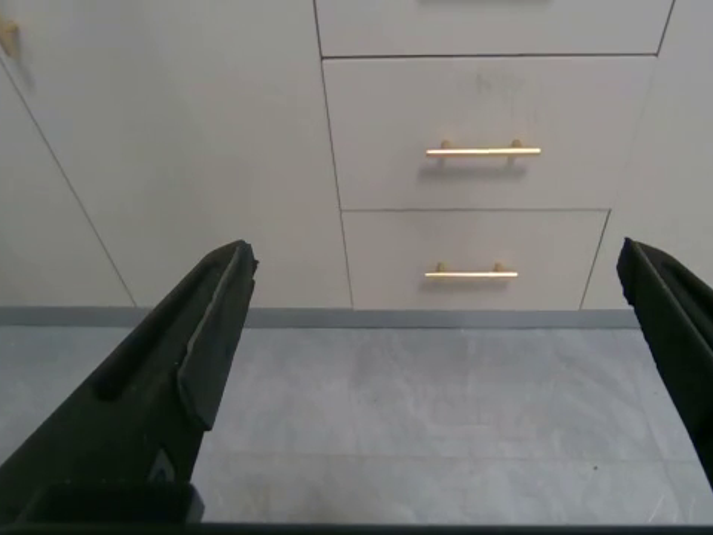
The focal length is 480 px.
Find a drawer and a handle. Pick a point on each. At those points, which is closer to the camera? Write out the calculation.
Drawer: at (539, 242), depth: about 73.2 cm
Handle: at (5, 28), depth: about 54.8 cm
Compare the depths: 54.8 < 73.2
Closer to the camera: handle
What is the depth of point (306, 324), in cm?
95.9
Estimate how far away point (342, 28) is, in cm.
54.3
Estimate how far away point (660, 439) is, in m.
0.746
